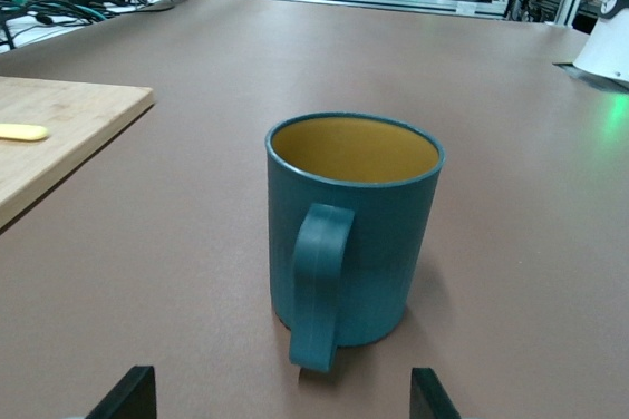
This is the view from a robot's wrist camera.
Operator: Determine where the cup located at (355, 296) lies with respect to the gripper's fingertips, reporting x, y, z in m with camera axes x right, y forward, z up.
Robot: (0.030, 0.030, 0.024)
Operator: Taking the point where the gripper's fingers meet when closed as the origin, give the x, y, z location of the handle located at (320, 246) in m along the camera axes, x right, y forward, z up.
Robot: (0.013, -0.009, 0.050)
